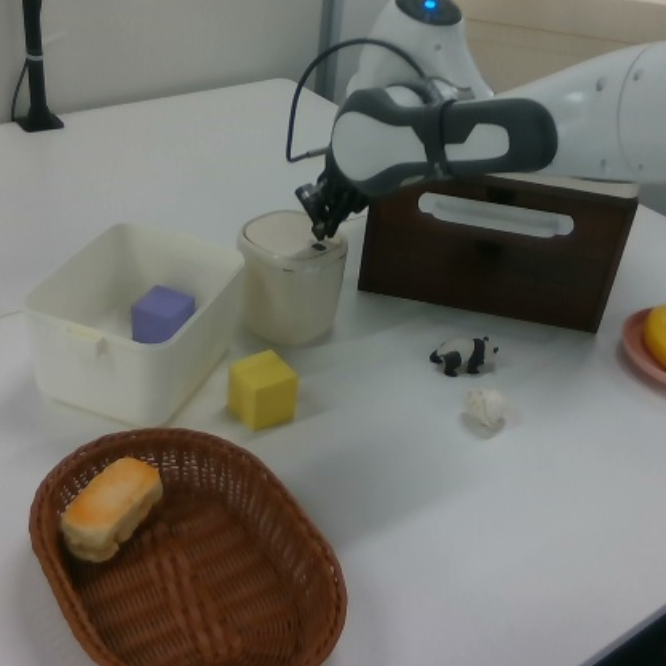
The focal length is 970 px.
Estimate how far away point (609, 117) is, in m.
0.750
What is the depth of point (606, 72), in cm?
76.1
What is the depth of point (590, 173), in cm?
79.2
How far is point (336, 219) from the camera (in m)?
1.226
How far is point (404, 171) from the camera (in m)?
0.893
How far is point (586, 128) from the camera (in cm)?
76.7
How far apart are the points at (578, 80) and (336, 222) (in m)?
0.493
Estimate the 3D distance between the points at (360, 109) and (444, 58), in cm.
11.0
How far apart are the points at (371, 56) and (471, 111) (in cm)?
21.1
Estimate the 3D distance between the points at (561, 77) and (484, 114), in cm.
6.7
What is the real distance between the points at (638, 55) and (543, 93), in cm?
7.6
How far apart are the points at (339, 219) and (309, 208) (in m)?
0.078
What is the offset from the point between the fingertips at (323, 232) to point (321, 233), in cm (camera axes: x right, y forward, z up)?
-0.2, -2.1, -0.4
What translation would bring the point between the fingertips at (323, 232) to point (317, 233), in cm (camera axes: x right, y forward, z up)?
-0.8, -2.0, -0.4
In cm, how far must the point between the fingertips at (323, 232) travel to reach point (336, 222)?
2.7
